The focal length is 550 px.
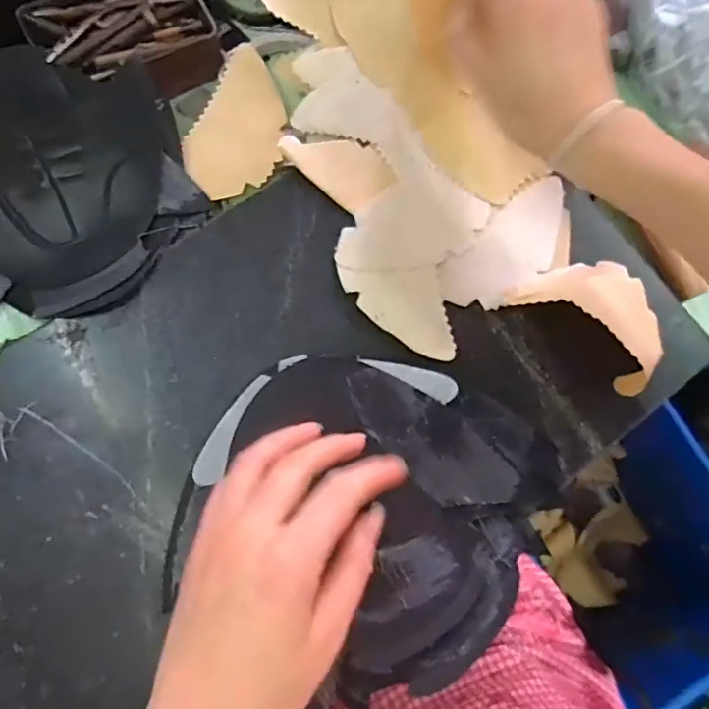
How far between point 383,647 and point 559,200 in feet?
1.077

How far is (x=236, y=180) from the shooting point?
0.426 metres

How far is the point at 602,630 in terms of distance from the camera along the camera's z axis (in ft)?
2.954

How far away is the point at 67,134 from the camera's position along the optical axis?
411mm

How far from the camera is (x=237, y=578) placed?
235 millimetres

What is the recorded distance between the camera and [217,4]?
0.469m

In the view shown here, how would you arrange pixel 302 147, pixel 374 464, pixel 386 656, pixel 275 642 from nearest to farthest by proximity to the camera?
pixel 275 642, pixel 374 464, pixel 386 656, pixel 302 147

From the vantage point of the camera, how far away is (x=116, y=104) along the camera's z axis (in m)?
0.404

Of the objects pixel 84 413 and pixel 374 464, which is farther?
pixel 84 413

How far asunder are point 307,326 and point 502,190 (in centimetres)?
18.3

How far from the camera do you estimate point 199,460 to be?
35.5 cm

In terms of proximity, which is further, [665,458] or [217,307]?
[665,458]

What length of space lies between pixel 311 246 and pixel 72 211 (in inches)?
7.21

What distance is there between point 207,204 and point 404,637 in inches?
12.70

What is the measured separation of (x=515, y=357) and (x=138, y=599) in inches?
11.48

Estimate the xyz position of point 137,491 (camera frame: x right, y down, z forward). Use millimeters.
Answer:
(-139, 87, 362)

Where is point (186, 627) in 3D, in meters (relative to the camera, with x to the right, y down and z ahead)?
(-0.072, 0.116, 0.242)

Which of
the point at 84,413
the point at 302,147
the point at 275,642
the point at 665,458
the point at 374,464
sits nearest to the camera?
the point at 275,642

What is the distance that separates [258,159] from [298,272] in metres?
0.105

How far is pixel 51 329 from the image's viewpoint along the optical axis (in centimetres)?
38.0

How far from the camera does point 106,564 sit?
351 mm

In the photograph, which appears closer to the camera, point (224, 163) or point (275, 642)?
point (275, 642)

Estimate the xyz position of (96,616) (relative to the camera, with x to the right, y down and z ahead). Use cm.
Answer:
(-15.7, 15.8, 34.6)
